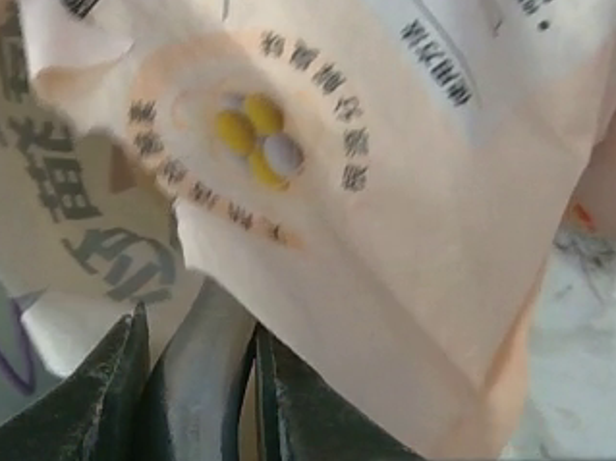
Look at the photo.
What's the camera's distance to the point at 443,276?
0.143 meters
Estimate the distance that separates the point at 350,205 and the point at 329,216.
0.004 meters
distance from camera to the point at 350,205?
0.138 meters
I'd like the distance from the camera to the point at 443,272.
0.142 meters
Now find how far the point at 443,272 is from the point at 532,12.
0.054 meters
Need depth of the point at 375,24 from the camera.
0.141 meters
